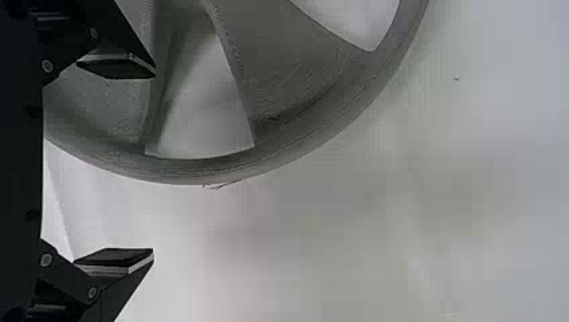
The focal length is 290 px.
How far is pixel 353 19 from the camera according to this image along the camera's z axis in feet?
0.66

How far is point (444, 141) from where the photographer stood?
7.72 inches

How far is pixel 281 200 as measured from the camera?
20.4 cm

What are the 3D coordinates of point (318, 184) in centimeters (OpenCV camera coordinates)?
(2.3, 1.4, 20.2)

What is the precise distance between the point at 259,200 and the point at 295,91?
0.259 feet

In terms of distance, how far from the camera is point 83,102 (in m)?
0.18

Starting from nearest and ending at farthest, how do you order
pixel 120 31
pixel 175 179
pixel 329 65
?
1. pixel 120 31
2. pixel 175 179
3. pixel 329 65

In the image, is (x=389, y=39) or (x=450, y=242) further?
(x=450, y=242)

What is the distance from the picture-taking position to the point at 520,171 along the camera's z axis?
19.2cm

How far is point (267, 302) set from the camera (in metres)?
0.20

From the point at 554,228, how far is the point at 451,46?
0.461ft

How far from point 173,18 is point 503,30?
0.22 metres

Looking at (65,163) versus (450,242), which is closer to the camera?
(450,242)

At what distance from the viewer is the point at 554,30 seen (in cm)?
19.1

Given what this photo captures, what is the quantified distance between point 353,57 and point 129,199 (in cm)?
18.6

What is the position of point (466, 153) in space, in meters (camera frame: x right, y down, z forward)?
(0.122, -0.007, 0.195)

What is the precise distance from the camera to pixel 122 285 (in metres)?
0.11

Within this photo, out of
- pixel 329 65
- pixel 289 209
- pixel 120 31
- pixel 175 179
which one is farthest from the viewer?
pixel 289 209

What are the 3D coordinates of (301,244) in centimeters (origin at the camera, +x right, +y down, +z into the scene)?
(1.1, 5.7, 20.3)

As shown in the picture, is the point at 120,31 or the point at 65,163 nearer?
the point at 120,31

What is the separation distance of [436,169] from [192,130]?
0.564 feet

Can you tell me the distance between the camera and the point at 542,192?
191 millimetres

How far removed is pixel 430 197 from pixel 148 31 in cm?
21.5
